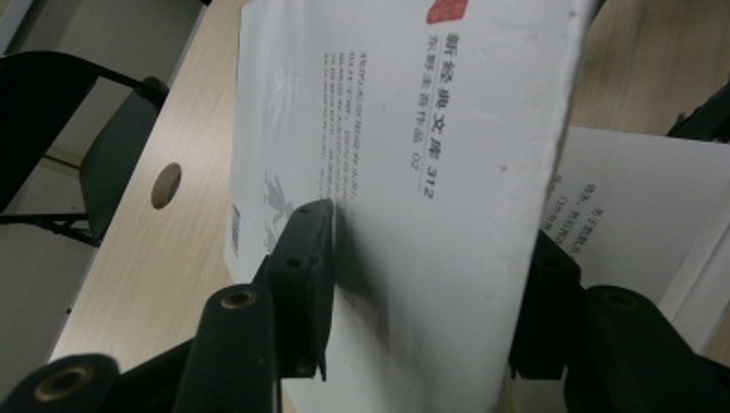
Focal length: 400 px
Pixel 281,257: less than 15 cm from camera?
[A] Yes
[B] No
A
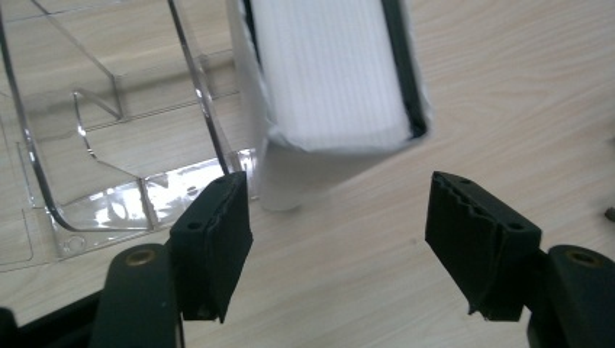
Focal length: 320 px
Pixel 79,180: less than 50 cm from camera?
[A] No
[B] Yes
B
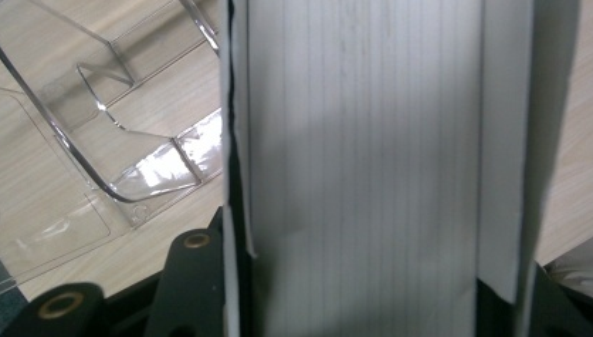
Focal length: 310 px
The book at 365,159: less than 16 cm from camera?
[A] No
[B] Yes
B
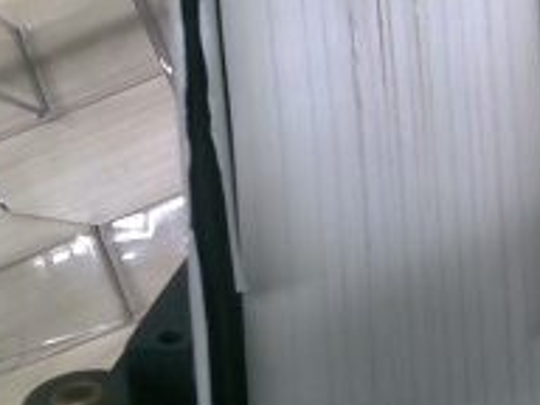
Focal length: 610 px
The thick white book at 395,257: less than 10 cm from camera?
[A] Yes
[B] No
A
